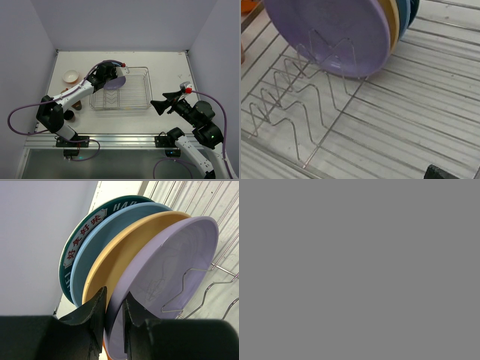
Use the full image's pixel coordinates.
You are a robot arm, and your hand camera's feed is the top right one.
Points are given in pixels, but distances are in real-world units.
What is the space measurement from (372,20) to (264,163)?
25.3 centimetres

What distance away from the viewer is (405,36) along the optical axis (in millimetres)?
610

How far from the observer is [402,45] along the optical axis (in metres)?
0.600

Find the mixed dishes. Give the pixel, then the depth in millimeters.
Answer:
[333, 17], 513 millimeters

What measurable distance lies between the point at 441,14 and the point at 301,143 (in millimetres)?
309

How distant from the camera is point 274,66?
637 millimetres

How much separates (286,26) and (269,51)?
119mm

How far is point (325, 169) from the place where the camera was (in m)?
0.494

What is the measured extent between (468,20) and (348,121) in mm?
251

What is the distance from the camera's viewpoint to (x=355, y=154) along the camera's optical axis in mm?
500

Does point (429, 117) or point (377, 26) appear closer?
point (377, 26)

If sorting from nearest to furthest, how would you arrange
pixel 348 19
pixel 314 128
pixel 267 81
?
pixel 348 19, pixel 314 128, pixel 267 81

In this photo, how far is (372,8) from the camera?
0.439m

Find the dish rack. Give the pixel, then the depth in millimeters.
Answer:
[449,101], 520 millimeters

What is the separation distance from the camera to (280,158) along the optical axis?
0.511 m

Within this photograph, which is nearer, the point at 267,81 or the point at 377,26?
the point at 377,26

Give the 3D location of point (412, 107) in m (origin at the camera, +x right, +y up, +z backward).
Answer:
(0.071, -0.026, -0.525)

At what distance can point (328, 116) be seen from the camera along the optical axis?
0.545m

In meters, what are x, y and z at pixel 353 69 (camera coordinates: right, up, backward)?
(-0.012, 0.028, -0.539)
